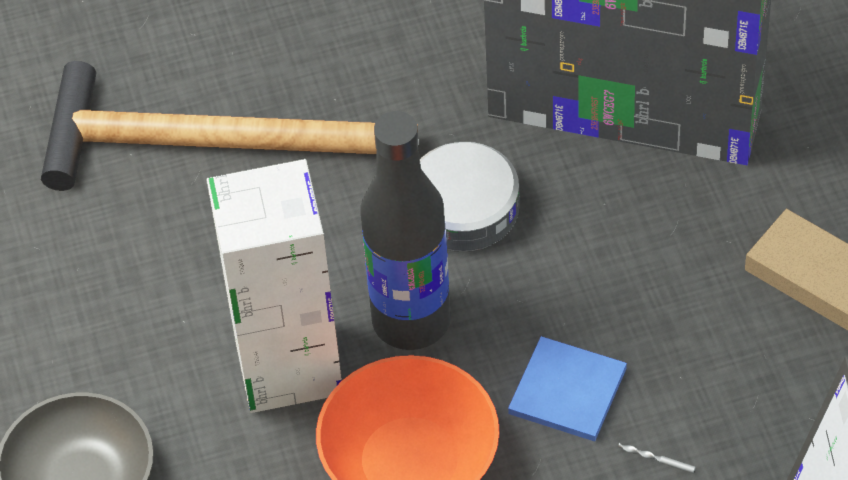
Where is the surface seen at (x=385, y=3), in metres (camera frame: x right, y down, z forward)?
(-0.032, -0.194, 2.280)

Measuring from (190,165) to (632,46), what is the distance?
0.366 m

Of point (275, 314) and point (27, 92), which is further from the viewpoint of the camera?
point (27, 92)

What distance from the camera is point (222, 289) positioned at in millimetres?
2120

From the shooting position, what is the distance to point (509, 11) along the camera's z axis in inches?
82.42

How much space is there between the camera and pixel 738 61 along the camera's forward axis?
2069 mm

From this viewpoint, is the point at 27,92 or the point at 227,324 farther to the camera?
the point at 27,92

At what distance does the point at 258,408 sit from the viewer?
80.73 inches

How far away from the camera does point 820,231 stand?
6.897 feet

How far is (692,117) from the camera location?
213.7 cm

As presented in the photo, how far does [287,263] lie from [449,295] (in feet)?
0.650

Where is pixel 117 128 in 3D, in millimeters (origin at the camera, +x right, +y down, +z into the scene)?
(-241, -88, 2187)

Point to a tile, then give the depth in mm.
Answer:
(567, 388), 2046 mm

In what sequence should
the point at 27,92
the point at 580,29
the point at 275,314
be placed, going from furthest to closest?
the point at 27,92
the point at 580,29
the point at 275,314

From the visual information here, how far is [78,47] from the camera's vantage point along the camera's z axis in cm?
226.7

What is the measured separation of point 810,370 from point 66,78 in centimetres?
63.4

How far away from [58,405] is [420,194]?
31.7 cm

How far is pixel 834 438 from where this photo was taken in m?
1.811

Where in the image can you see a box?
(277,284)
